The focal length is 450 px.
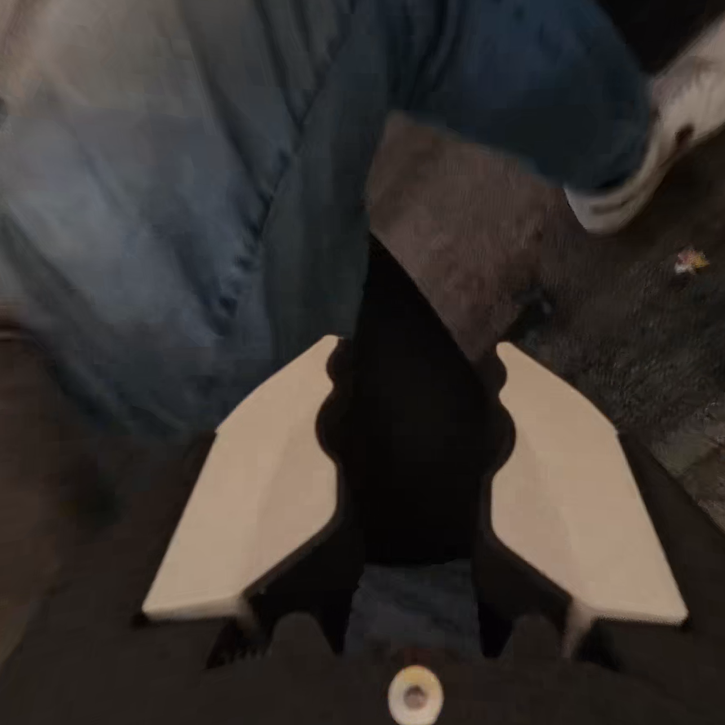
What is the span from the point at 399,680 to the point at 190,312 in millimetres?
198

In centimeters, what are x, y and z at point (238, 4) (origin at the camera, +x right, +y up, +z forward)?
(-5.1, 15.1, 21.0)

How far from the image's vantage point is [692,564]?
0.06 m

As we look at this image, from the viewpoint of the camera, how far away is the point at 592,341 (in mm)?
630

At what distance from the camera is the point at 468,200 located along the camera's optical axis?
0.75m

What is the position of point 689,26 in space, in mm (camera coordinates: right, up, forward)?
(451, 460, 591)

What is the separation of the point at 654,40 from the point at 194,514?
0.81 m

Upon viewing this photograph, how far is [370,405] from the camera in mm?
251

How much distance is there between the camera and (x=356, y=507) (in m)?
0.24

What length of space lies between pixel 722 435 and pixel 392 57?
1.939ft

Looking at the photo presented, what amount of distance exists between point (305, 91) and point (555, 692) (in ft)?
0.80

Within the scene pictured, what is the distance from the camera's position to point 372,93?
0.25 meters

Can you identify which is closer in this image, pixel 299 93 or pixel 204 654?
pixel 204 654

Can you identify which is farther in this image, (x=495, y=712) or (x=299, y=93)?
(x=299, y=93)

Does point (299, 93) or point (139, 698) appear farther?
point (299, 93)

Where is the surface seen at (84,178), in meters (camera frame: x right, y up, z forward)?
(-0.119, 0.079, 0.221)

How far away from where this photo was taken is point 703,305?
55.8 centimetres

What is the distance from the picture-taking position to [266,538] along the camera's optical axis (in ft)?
0.23

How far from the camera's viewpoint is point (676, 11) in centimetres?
57.7

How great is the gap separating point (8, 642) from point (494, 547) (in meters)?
0.15

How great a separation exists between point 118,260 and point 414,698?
21.9cm
